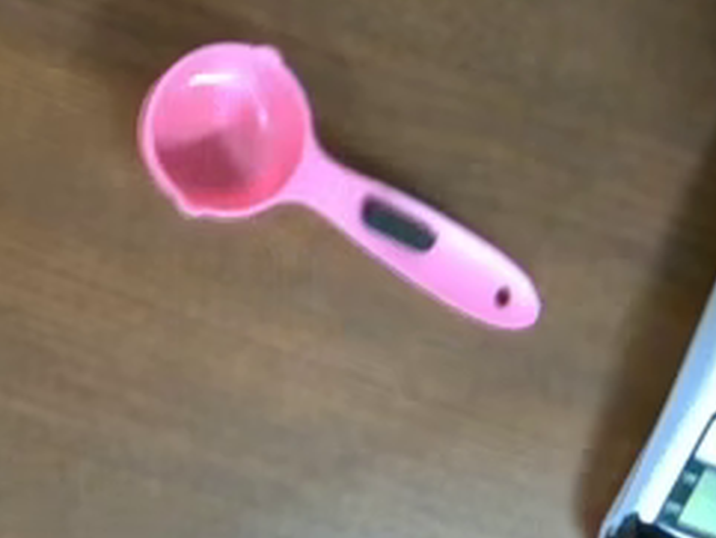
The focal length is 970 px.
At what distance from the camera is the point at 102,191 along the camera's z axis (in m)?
0.266

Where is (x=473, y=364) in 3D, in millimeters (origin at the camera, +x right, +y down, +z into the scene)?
(34, 29, 315)

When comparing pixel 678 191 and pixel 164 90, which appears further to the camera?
pixel 678 191

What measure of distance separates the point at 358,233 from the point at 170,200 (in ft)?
0.177

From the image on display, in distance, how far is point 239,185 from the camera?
0.882 feet

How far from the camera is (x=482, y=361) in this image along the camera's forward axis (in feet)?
1.036

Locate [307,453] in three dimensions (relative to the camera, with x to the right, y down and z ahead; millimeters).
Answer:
(-16, 56, 297)

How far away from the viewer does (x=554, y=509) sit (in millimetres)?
330

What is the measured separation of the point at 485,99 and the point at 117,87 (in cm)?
11.3

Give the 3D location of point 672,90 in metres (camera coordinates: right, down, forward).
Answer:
(0.098, -0.057, 0.331)

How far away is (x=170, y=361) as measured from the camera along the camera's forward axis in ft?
0.914

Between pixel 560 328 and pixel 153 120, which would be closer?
pixel 153 120

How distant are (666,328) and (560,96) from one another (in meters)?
0.084

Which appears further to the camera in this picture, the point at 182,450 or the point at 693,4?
the point at 693,4

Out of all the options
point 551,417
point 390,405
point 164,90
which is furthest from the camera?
point 551,417

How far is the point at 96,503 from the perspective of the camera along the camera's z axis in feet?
0.901

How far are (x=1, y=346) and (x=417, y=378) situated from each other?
0.415 feet

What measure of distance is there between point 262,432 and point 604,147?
140 mm

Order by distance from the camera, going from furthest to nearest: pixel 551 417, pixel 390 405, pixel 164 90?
pixel 551 417, pixel 390 405, pixel 164 90

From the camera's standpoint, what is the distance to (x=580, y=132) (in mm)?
320

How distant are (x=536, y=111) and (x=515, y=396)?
0.089 meters

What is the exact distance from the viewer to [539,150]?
0.315 metres

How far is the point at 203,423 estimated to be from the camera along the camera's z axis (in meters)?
0.284
